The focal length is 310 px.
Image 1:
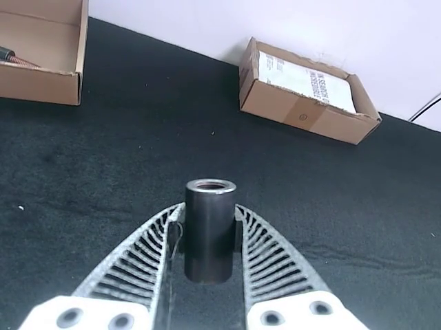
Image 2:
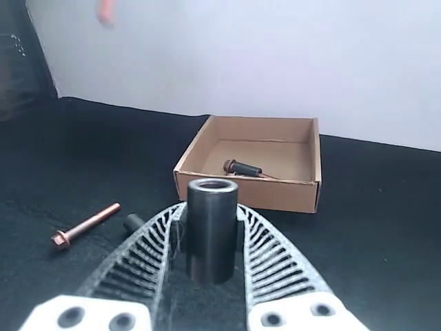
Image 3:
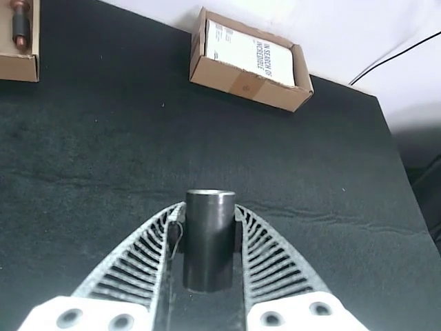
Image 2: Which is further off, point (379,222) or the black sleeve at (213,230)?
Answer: point (379,222)
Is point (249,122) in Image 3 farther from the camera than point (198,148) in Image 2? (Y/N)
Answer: Y
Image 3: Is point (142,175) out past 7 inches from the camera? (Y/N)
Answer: Y
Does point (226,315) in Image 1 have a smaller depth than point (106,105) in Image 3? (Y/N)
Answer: Y
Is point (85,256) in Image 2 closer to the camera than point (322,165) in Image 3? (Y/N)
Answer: Y
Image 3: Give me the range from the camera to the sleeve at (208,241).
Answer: 4.7 inches
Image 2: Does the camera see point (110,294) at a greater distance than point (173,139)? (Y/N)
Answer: N
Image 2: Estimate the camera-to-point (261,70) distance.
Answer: 18.8 inches
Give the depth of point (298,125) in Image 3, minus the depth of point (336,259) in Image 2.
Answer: 9.8 inches
